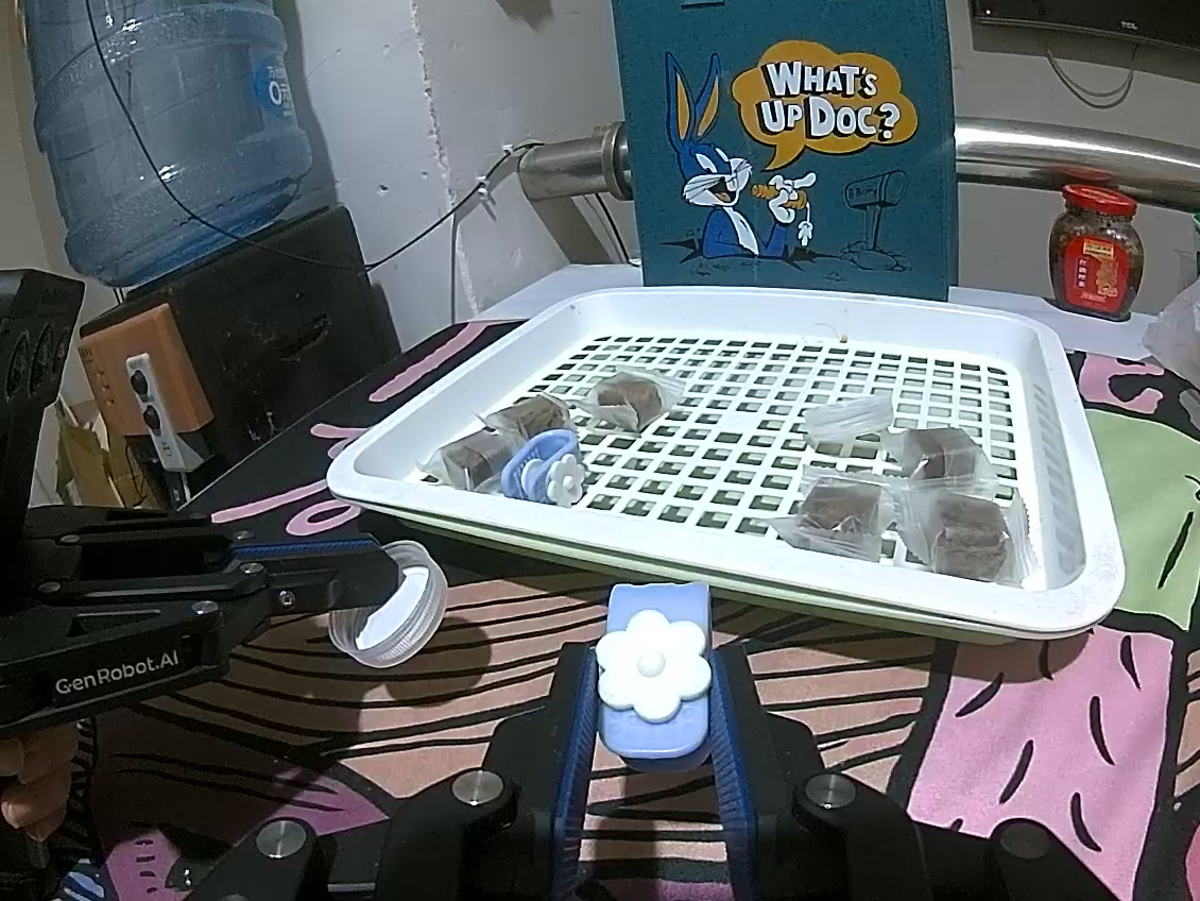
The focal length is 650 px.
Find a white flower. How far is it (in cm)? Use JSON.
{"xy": [651, 661], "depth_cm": 11.7}
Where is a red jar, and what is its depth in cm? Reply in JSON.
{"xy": [1094, 243], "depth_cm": 39.2}
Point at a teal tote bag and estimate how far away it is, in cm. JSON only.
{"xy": [787, 81], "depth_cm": 42.0}
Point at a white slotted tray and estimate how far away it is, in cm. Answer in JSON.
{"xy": [681, 497], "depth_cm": 26.4}
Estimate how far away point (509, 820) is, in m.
0.074
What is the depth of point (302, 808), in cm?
16.9
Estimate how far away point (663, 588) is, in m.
0.135
